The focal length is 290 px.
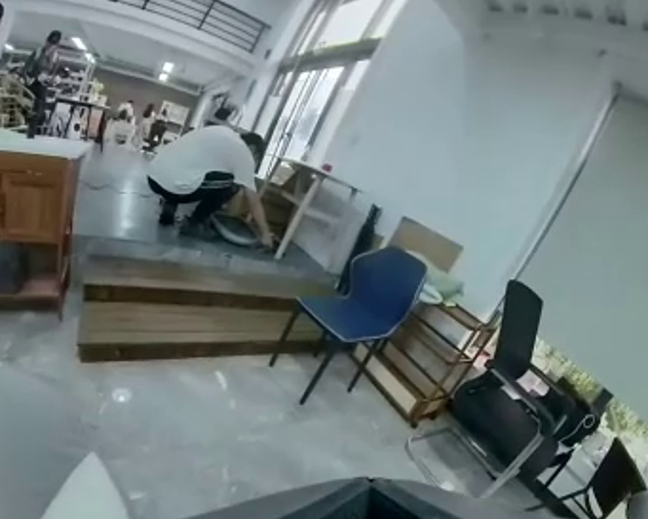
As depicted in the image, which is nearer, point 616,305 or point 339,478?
point 339,478

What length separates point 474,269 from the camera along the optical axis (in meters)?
1.741

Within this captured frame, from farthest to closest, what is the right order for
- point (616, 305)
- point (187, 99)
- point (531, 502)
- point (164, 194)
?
point (187, 99)
point (164, 194)
point (616, 305)
point (531, 502)

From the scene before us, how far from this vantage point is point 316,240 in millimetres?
2766

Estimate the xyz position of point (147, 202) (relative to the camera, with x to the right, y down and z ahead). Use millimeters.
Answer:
(-1515, -549, 2416)

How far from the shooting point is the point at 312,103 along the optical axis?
4.389 meters

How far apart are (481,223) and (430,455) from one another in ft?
4.879

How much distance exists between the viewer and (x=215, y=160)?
1852mm

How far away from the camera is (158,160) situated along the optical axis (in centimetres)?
178.7

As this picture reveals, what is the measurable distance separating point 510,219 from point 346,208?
1.226 metres

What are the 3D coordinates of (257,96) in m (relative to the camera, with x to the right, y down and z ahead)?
(-1.350, -3.295, 5.731)

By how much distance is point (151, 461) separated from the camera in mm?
718

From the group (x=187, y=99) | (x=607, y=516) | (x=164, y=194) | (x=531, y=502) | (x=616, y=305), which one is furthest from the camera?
(x=187, y=99)

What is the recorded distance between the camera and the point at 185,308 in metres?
1.476

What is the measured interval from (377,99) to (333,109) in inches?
48.46

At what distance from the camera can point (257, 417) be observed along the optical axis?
3.512 feet

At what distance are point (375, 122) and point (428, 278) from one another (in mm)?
1960

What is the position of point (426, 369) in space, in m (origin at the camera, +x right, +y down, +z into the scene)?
(0.690, 0.724, 1.744)

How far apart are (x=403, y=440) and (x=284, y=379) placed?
2.312 ft

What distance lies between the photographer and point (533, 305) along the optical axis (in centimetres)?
115.1

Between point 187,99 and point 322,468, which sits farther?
point 187,99

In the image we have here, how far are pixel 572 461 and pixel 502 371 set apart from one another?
90.2 centimetres

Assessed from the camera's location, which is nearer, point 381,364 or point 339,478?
point 339,478
